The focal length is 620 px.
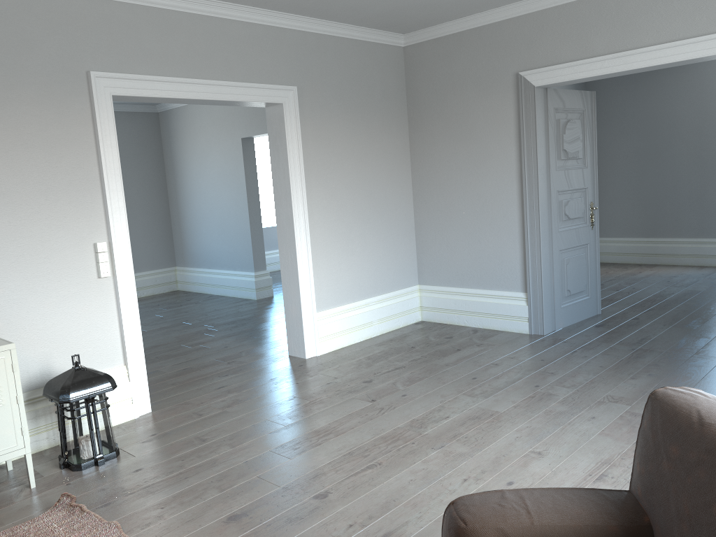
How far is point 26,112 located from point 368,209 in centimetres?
290

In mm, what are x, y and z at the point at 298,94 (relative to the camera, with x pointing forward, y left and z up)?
(4982, 480, 1364)

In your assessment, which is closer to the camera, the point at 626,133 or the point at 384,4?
the point at 384,4

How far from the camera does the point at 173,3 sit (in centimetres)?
414

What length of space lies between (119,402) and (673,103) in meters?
7.53

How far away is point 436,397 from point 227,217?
5.08m

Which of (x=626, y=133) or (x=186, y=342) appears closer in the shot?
(x=186, y=342)

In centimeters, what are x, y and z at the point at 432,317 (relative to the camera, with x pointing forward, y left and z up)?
(608, -73, -52)

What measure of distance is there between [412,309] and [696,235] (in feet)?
14.5

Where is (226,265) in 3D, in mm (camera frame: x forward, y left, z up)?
(8484, 1794, -12)

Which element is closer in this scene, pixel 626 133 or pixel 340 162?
pixel 340 162

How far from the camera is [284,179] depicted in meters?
4.98

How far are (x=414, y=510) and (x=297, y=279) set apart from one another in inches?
105

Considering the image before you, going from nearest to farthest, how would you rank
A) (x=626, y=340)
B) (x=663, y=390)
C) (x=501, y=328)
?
(x=663, y=390)
(x=626, y=340)
(x=501, y=328)

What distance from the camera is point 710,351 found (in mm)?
4513

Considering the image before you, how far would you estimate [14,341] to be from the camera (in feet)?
11.6

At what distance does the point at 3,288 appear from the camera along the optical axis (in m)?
3.49

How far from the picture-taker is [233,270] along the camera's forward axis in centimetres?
837

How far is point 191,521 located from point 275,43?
11.6 ft

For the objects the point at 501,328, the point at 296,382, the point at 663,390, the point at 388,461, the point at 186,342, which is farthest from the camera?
the point at 186,342

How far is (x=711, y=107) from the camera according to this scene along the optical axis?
7.73 meters

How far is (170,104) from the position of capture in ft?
28.8

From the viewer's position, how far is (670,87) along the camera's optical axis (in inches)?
316
